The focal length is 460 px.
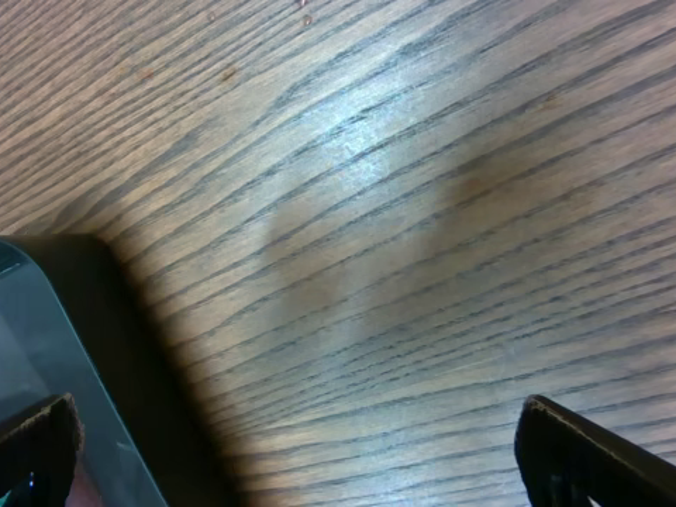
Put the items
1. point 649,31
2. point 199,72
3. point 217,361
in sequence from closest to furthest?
point 649,31
point 199,72
point 217,361

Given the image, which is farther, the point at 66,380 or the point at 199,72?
the point at 66,380

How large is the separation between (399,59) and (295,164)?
0.05 metres

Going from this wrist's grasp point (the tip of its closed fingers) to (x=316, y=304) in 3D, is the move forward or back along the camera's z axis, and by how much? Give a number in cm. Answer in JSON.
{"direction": "forward", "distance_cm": 7.7}

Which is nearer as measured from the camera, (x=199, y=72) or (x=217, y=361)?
(x=199, y=72)

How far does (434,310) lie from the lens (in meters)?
0.16

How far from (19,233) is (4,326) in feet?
0.15

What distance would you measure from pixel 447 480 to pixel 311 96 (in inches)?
5.94

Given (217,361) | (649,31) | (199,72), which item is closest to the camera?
(649,31)

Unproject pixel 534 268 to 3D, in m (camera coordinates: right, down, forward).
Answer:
(0.064, 0.005, 0.155)

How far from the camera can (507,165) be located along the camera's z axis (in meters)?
0.15

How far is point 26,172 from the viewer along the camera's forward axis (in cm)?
18.0

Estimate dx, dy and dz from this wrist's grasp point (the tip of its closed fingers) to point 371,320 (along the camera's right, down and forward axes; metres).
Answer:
(0.021, -0.010, 0.074)

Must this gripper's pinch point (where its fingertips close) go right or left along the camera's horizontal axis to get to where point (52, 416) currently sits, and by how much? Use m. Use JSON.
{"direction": "left", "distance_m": 0.045}

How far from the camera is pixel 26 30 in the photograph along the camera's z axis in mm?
165

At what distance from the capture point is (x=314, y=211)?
0.16m

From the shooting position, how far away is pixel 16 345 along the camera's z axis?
197 mm

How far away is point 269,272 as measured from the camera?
171 mm

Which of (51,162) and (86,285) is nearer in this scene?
(86,285)

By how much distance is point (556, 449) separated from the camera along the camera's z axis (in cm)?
8.5

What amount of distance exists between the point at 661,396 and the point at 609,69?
0.10 m

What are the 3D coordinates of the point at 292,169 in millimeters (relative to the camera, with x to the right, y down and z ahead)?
(-17, -30, 161)

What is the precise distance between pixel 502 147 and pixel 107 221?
150 mm

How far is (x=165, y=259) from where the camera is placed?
0.582 ft

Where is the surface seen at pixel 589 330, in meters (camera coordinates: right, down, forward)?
(0.082, 0.025, 0.157)

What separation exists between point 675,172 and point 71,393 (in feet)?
0.80

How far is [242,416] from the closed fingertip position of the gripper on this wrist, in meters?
0.10
